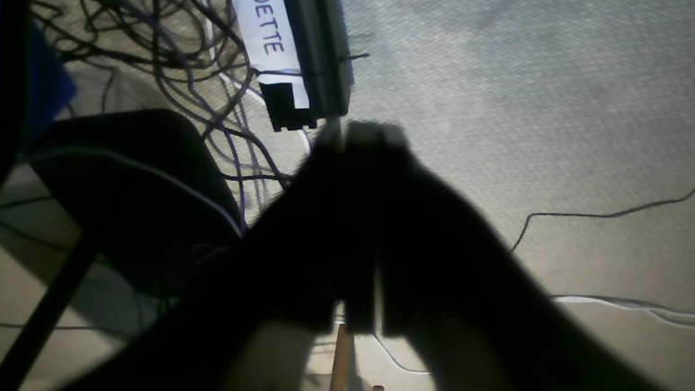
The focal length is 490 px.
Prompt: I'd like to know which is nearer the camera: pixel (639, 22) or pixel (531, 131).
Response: Pixel (639, 22)

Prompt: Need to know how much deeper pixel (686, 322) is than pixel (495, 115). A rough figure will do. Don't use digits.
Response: Twenty-four centimetres

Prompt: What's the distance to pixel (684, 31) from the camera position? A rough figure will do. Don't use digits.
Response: Fifty-six centimetres

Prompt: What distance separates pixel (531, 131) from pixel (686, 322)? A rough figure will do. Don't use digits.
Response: Fifty-five centimetres

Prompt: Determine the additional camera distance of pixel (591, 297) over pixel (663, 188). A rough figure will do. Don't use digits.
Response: Sixteen centimetres

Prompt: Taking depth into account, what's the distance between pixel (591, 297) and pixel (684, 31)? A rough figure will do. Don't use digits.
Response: Forty-nine centimetres

